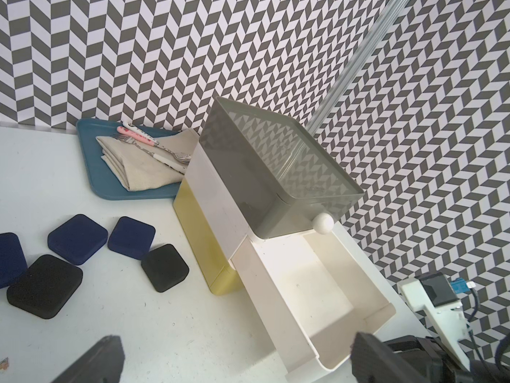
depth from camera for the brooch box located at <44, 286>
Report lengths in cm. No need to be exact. approximately 29 centimeters
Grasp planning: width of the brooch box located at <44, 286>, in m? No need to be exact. approximately 0.06 meters
